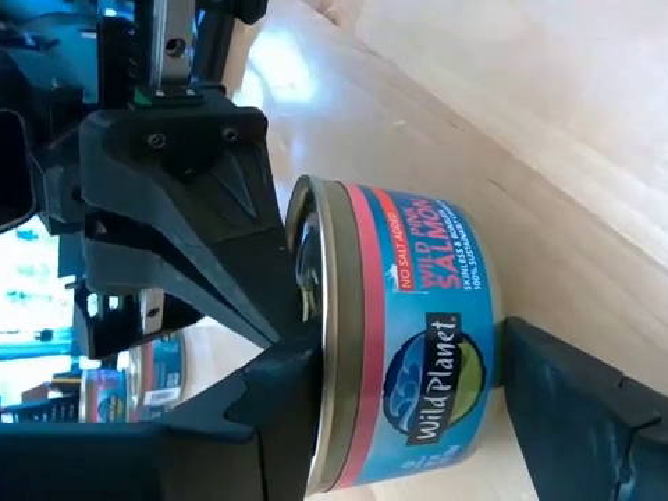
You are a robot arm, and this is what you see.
Question: Estimate how far pixel column 45, row 91 lies from pixel column 315, row 116 in the physical scene. Report lengths in centimeters.
Answer: Around 12.7 cm

Question: Estimate how far pixel column 205, row 191 lies from pixel column 510, row 430 in the physical scene. Report lengths in centimeters.
Answer: Around 11.5 cm

Question: Estimate how far pixel column 473, row 170 lies from pixel column 234, row 380 in the physical scene. Report lengths in centimeters.
Answer: Around 10.4 cm

Question: how about pixel column 234, row 380, is it farther than 5 cm from the camera
(Y/N)
Answer: Y

